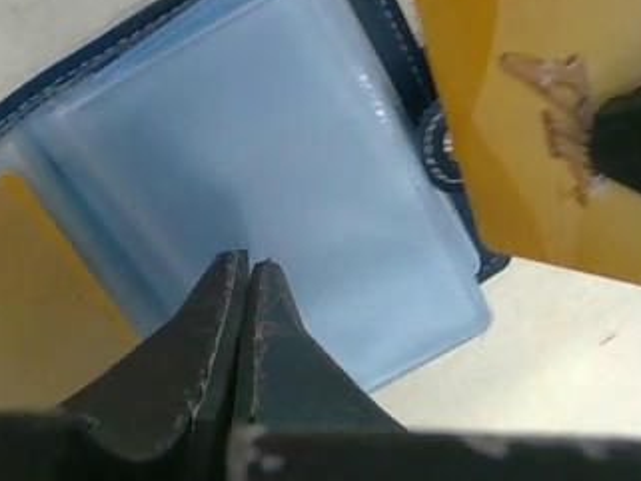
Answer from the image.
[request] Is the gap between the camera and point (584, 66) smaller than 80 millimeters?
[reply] no
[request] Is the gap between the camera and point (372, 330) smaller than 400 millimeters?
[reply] yes
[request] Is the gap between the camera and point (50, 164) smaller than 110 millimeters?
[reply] no
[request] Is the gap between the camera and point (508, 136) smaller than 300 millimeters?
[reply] yes
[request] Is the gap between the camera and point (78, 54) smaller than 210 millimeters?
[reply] yes
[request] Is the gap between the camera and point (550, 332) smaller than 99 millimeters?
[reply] no
